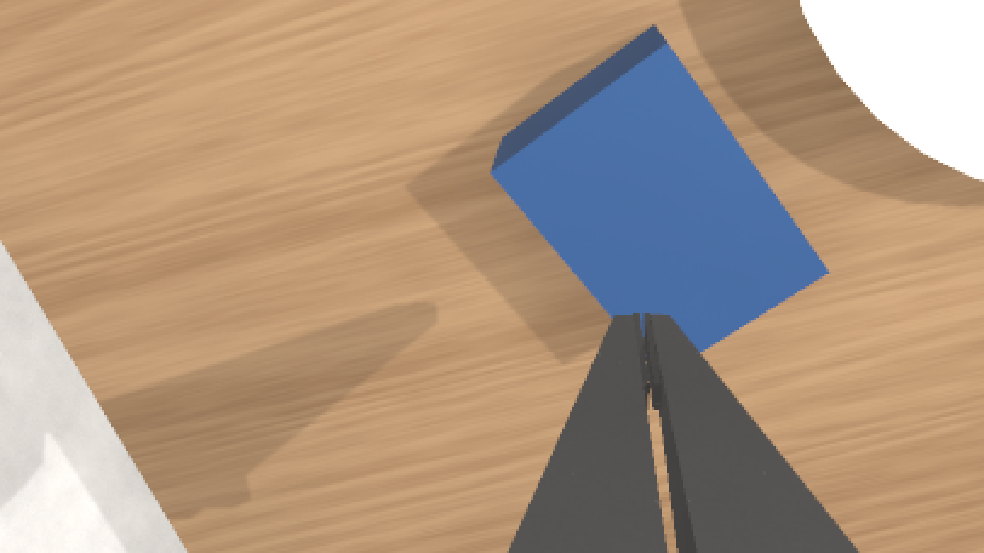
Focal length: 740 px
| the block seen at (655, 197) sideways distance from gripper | right: 0.005 meters |
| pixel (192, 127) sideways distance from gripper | left: 0.116 meters |
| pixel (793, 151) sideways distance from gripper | right: 0.045 meters |
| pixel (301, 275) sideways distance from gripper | left: 0.093 meters |
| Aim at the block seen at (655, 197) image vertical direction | up |
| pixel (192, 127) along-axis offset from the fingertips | 0.061 meters |
